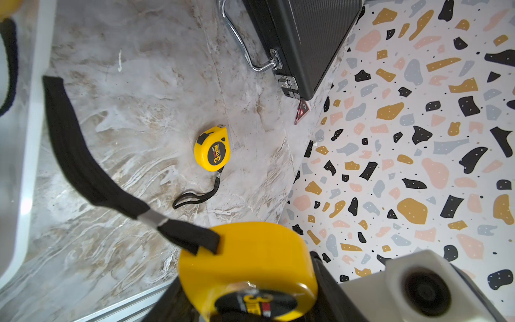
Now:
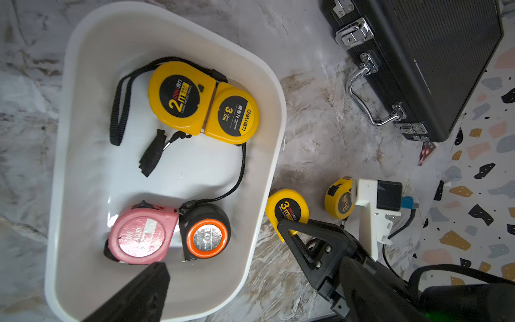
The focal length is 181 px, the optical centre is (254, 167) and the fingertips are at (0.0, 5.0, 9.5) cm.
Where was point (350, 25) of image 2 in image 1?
out of view
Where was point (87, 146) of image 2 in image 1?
out of view
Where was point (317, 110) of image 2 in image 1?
[175, 24]
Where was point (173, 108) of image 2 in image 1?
out of view
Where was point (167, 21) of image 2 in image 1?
out of view
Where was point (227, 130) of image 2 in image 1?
out of view
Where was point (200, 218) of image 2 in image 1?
out of view
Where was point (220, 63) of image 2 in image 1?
out of view
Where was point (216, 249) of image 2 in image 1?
out of view
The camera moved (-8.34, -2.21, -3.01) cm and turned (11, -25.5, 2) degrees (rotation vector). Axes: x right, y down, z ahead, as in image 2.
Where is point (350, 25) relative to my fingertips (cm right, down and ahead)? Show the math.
Same point in image 1: out of view, so can't triangulate
Depth by eye ≈ 21.5 cm
Right of the camera ≈ 11.4 cm
Down from the camera ≈ -15.8 cm
Offset = (right, down, depth) − fingertips = (11.4, -15.8, 21.5) − (0.0, 5.0, 9.5) = (11.4, -20.8, 12.0) cm
Between the fingers? no
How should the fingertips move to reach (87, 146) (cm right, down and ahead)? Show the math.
Same point in image 1: out of view, so can't triangulate
Depth by eye ≈ 15.1 cm
Right of the camera ≈ -14.0 cm
Down from the camera ≈ -1.6 cm
Offset = (right, down, depth) − fingertips = (-14.0, -1.6, 15.1) − (0.0, 5.0, 9.5) = (-14.0, -6.6, 5.6) cm
Between the fingers? no
